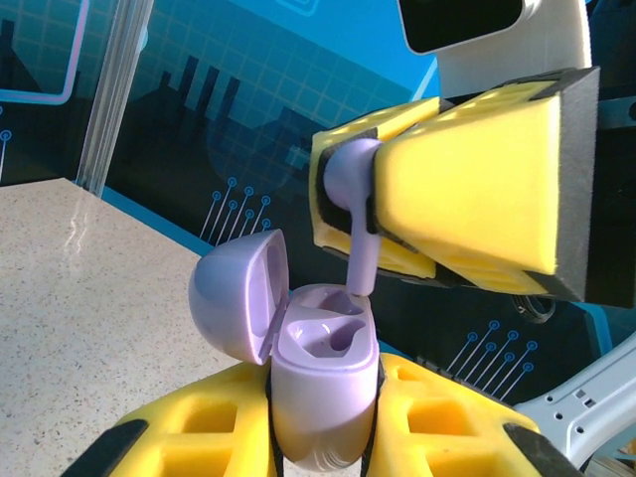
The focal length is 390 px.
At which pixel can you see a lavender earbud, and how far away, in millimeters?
[358, 213], 74 millimeters

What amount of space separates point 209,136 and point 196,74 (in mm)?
109

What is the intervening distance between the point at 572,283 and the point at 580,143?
31 mm

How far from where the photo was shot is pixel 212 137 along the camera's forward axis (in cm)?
70.7

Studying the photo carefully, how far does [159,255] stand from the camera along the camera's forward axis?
642 millimetres

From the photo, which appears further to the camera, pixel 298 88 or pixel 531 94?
pixel 298 88

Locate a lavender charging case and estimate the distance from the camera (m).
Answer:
[323,382], 0.064 m

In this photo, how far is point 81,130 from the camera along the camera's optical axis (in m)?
0.712

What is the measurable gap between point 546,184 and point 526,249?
0.013 m

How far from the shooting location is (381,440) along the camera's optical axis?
6.0 cm

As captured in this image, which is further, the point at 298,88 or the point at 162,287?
the point at 298,88

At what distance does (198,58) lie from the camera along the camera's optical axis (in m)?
0.673

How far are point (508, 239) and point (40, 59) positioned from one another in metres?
0.729

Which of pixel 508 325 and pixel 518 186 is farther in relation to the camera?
pixel 508 325

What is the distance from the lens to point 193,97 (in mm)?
695

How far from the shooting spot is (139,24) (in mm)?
663

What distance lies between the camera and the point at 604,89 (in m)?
0.119

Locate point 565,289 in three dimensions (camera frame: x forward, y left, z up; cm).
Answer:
(8.6, -5.6, -1.2)

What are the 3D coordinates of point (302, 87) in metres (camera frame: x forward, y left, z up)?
(0.646, 0.026, 0.251)
